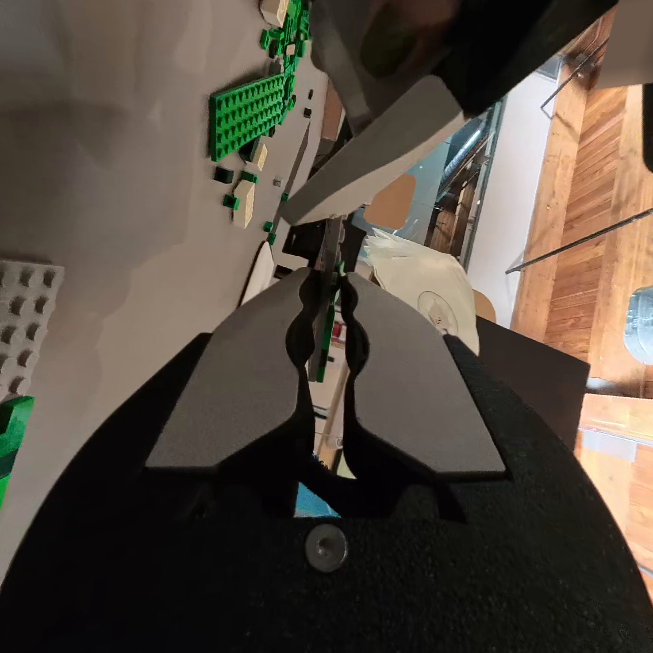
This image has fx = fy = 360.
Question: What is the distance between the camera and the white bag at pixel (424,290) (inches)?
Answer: 18.3 in

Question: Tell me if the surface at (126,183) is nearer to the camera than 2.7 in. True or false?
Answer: false

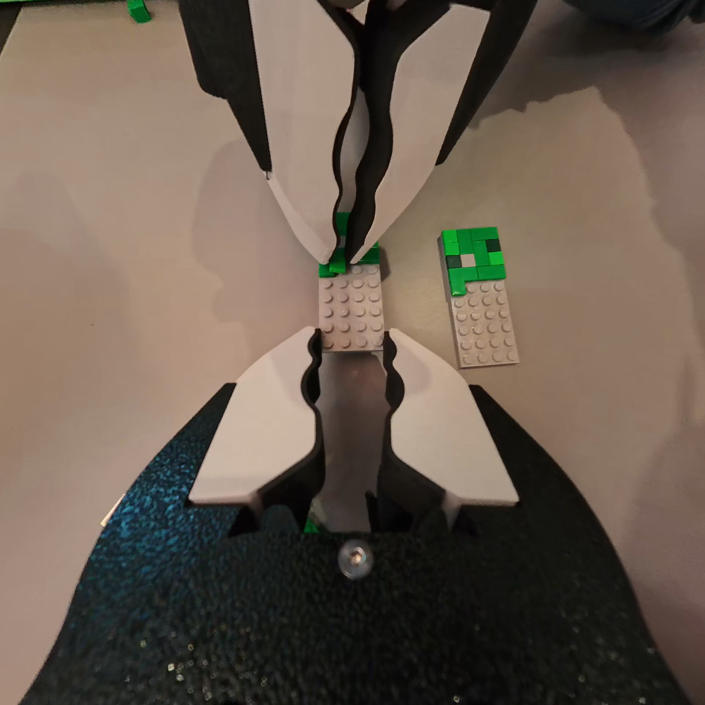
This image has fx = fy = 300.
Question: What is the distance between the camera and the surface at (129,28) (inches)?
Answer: 8.1 in

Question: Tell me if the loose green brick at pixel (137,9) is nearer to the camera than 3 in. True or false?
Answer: false

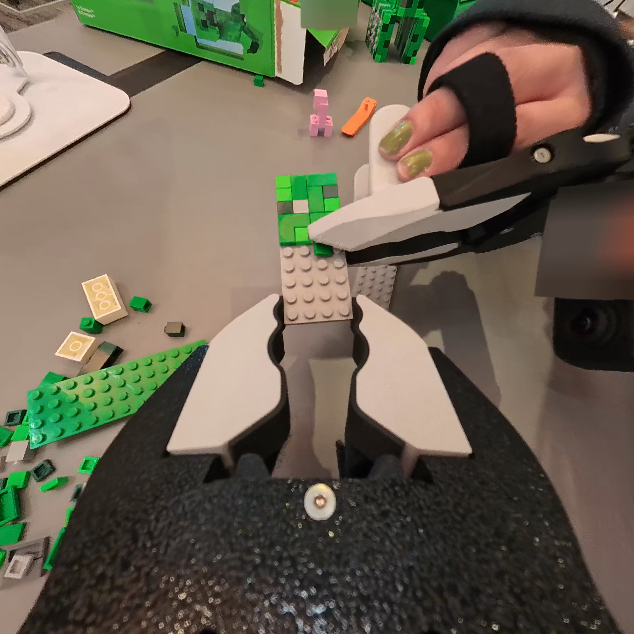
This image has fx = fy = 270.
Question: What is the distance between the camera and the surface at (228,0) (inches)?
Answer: 11.3 in

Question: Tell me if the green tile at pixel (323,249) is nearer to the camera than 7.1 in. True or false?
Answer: true

